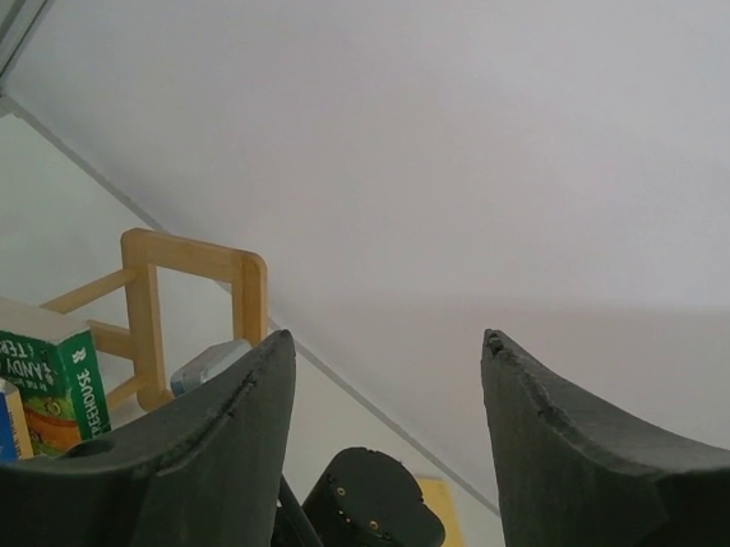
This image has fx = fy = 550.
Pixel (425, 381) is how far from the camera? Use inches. 34.3 inches
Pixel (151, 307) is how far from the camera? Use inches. 20.9 inches
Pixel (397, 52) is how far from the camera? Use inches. 23.5 inches
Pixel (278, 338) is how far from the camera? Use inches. 5.4 inches
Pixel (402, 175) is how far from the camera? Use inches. 26.6 inches
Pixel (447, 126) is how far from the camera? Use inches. 24.9 inches
